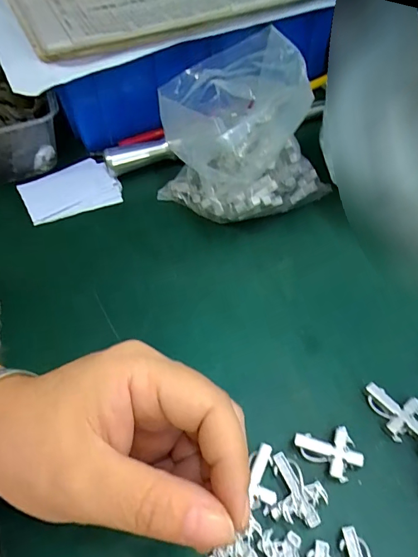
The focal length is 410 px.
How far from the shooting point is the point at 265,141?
0.29 metres

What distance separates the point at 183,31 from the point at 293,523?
35.3 centimetres

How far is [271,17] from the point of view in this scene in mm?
348

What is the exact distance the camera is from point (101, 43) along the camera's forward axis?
1.091ft

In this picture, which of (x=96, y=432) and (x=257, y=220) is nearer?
(x=96, y=432)

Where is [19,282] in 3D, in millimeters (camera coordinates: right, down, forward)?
(-141, 3, 308)

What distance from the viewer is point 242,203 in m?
0.29

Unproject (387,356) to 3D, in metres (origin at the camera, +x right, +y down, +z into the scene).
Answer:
(0.110, 0.048, 0.256)

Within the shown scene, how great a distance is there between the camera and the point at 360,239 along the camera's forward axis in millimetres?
308

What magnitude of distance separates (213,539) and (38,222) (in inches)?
11.41

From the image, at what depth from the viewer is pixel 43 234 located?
35.1 cm

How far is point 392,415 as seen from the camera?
0.23 meters

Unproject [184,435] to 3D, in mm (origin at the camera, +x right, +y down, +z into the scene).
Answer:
(-11, 68, 179)

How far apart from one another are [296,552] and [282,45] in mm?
266

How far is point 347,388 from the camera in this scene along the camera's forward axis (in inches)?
9.60

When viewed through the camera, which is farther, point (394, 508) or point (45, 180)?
point (45, 180)

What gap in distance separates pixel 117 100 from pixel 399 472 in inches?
14.53

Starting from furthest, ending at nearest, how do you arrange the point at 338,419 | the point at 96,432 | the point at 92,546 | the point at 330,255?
the point at 330,255, the point at 338,419, the point at 92,546, the point at 96,432

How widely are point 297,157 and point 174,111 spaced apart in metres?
0.10

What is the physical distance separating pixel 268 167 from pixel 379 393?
0.549 ft

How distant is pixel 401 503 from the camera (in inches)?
8.17

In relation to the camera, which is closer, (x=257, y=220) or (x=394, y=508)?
(x=394, y=508)

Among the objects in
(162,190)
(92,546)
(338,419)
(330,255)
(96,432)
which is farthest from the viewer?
(162,190)
